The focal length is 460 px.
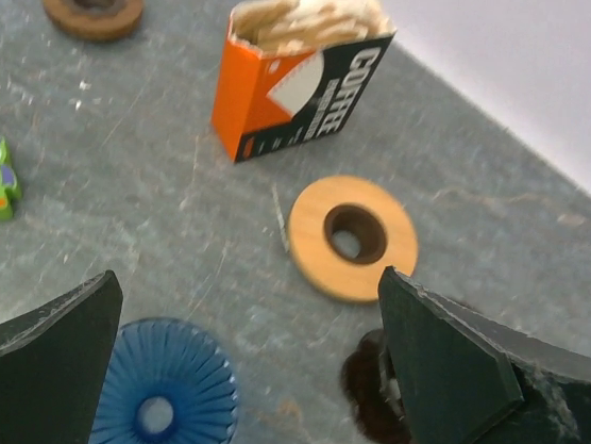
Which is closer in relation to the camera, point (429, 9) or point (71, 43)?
point (71, 43)

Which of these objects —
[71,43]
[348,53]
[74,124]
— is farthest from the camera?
[71,43]

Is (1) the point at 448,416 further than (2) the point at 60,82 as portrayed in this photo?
No

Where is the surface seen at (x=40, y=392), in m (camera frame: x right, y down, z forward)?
(-0.052, 0.035, 0.089)

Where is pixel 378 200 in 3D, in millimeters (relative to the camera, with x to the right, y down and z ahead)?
(77, -20, 438)

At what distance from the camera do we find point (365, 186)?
1.447 feet

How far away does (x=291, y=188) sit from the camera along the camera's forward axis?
17.63 inches

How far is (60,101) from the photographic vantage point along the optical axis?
0.416 m

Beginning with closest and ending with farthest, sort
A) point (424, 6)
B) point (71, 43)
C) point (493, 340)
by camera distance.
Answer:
point (493, 340) → point (71, 43) → point (424, 6)

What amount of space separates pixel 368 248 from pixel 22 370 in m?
0.365

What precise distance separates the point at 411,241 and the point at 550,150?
0.911 feet

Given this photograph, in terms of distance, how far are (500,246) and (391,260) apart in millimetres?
150

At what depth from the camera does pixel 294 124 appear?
1.434ft

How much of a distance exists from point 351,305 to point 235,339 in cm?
10.8

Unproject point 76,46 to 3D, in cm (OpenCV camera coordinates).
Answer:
(-22.5, -18.0, 45.2)

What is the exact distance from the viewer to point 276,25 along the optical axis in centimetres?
37.8

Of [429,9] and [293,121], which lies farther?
[429,9]

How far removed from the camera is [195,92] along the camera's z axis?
1.541ft

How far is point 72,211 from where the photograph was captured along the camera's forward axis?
37.0cm

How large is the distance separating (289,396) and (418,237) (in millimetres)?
205

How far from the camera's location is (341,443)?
0.350 m

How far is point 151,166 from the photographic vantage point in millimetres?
413

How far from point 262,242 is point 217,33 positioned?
264 millimetres
